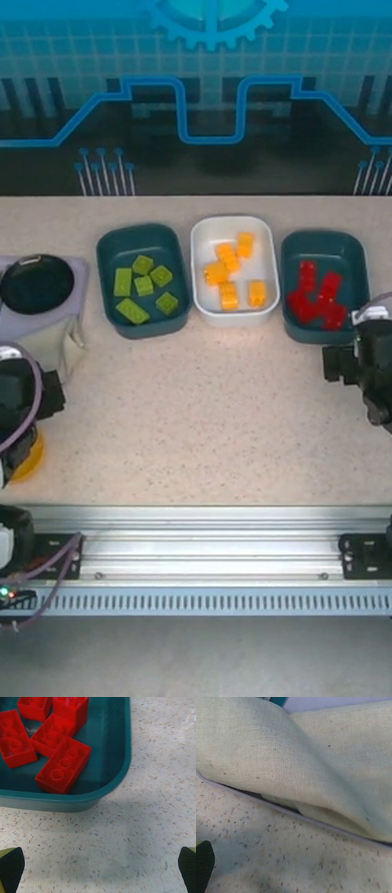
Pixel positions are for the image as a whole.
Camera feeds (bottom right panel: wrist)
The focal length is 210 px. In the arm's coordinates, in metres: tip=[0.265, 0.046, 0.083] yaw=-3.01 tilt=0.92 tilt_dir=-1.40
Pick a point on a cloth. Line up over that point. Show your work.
Cloth: pixel (324, 767)
Spot straight below the gripper: (316, 862)
Gap right in the image ≈ 0.007 m
Gap up in the image ≈ 0.064 m
Image right, in the arm's axes = (cos(yaw), sin(yaw)) = (cos(-3.01), sin(-3.01)) = (-0.991, -0.131)
Image up, in the arm's axes = (-sin(yaw), cos(yaw)) = (0.131, -0.991)
Move = gap right × image right + gap up × image up = 0.007 × (-0.991, -0.131) + 0.064 × (0.131, -0.991) = (0.001, -0.064) m
Target = tip + move = (0.265, 0.046) + (0.001, -0.064) = (0.266, -0.018) m
Distance to move = √(0.001² + (-0.064)²) = 0.064 m
Already lined up (within 0.02 m)? 0.064 ≥ 0.02, so no
